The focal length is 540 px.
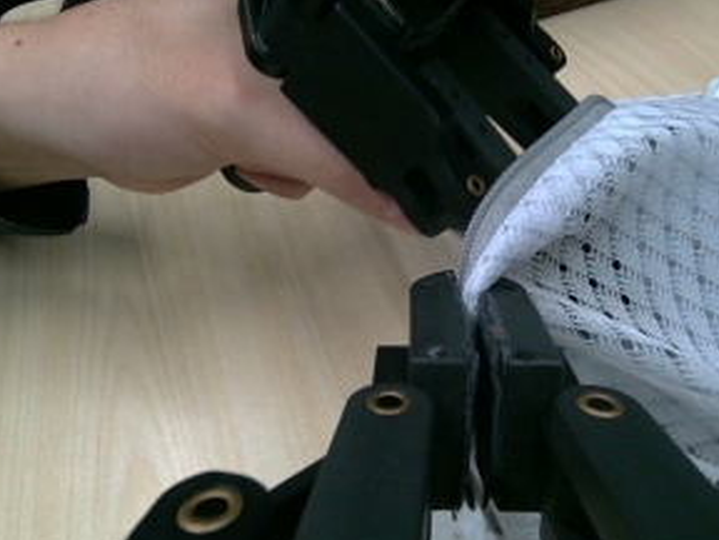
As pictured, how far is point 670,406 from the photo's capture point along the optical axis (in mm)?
132

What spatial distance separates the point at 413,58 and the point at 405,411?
8.9 cm

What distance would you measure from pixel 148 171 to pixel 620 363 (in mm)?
149

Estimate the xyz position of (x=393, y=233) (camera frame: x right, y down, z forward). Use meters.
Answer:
(0.016, -0.017, 0.255)

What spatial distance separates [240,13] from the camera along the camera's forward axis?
0.13 m

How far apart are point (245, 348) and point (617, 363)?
14.7 centimetres

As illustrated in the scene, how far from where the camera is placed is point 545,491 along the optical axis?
7.1 centimetres

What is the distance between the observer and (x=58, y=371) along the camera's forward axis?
0.769ft

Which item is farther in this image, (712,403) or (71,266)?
(71,266)

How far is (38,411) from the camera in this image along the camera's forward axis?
0.22 metres

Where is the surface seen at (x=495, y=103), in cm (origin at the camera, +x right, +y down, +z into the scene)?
(4.2, -5.1, 16.3)

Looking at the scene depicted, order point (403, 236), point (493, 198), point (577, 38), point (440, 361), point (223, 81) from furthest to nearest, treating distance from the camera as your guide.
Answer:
point (577, 38), point (403, 236), point (223, 81), point (493, 198), point (440, 361)

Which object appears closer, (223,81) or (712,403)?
(712,403)

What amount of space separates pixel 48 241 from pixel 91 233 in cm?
2.1

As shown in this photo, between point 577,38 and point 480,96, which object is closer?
point 480,96

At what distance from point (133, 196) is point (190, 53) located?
0.17 meters

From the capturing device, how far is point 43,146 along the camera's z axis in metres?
0.18

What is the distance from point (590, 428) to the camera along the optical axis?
0.06m

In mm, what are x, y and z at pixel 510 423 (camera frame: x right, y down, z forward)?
(21, 21, 72)

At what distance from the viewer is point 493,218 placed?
104 millimetres

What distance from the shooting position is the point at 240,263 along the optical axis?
10.13 inches

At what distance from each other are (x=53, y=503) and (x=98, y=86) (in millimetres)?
143

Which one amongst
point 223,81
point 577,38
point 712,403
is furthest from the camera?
point 577,38
